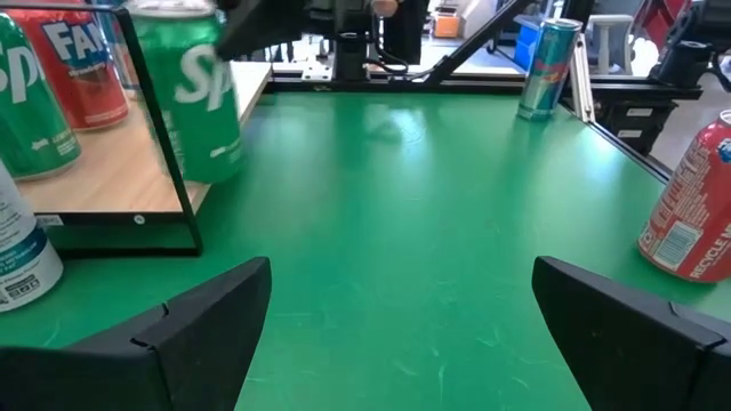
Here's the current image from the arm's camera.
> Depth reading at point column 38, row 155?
286 mm
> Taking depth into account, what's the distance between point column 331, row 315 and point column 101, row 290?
171 mm
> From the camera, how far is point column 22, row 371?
39 mm
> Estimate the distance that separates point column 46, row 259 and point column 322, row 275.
195 mm
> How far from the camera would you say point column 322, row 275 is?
292 mm
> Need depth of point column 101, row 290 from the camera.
269 mm
